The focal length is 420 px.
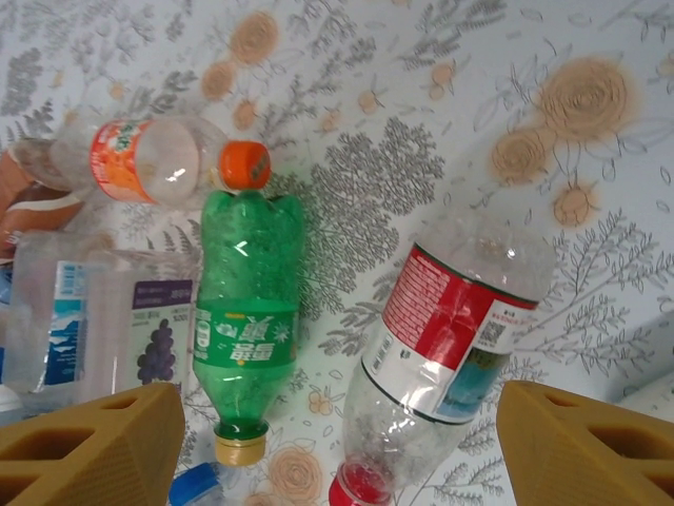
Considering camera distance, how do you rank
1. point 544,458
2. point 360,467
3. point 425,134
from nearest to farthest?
point 544,458 → point 360,467 → point 425,134

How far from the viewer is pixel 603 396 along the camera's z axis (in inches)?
8.21

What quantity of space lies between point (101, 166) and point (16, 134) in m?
0.21

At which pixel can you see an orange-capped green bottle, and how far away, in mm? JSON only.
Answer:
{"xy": [248, 306], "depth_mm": 224}

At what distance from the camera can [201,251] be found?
1.009 feet

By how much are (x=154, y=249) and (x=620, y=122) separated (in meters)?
0.32

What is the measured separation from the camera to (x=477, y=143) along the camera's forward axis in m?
0.24

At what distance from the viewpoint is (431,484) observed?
23.8cm

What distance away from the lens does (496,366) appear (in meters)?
0.18

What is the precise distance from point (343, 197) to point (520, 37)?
13.6 centimetres

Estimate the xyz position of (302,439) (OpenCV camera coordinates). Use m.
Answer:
(-0.023, 0.122, 0.270)

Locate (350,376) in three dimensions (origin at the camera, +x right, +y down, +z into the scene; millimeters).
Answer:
(8, 78, 260)

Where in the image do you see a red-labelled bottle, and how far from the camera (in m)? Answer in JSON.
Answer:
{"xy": [448, 316], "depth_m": 0.172}

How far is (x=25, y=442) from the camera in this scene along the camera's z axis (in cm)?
6.8

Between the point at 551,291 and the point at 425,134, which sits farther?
the point at 425,134

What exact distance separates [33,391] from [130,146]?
0.19 metres

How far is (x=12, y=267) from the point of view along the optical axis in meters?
0.37

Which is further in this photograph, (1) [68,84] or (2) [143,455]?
(1) [68,84]

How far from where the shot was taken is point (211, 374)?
227mm
